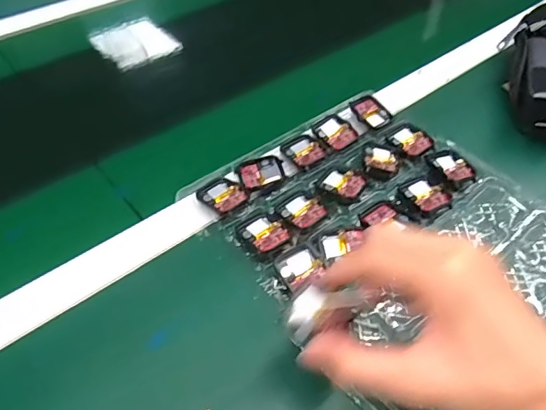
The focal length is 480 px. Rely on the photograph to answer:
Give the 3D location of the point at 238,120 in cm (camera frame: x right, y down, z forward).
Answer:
(-11.8, -29.0, 163.3)

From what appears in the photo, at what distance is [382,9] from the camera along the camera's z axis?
1447 millimetres

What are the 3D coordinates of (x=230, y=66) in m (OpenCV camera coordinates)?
(-0.151, -0.495, 1.708)

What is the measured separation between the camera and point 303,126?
50.8 cm

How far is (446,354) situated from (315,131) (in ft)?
0.985

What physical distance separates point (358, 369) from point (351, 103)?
33.9 cm

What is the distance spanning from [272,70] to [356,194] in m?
1.328

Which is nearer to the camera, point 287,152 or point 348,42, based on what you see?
point 287,152

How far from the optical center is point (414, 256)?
26.6cm

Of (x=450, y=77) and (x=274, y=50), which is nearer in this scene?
(x=450, y=77)

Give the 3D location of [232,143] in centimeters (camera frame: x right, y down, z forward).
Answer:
(-13.7, -21.0, 164.1)

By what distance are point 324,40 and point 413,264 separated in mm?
1426

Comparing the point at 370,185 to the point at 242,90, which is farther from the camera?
the point at 242,90

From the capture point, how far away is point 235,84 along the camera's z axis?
67.87 inches

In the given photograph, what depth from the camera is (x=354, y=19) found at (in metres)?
1.485

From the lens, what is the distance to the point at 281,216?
422 millimetres

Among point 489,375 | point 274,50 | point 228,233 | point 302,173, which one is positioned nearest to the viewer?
point 489,375

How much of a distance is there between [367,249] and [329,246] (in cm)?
11.2

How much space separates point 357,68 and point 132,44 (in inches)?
52.25

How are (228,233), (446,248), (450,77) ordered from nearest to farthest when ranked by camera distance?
1. (446,248)
2. (228,233)
3. (450,77)

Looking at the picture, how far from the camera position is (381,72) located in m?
1.538

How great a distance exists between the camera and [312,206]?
1.401ft

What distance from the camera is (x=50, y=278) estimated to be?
38.2 cm
